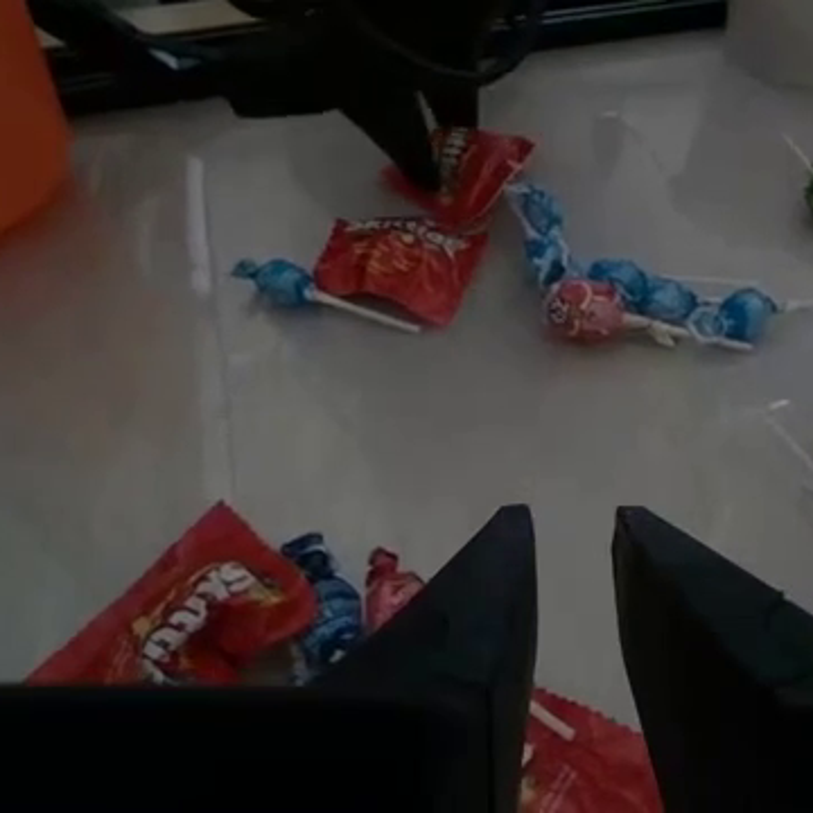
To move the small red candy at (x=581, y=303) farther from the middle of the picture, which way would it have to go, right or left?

right

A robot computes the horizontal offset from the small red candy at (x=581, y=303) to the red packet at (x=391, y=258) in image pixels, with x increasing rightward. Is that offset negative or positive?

negative

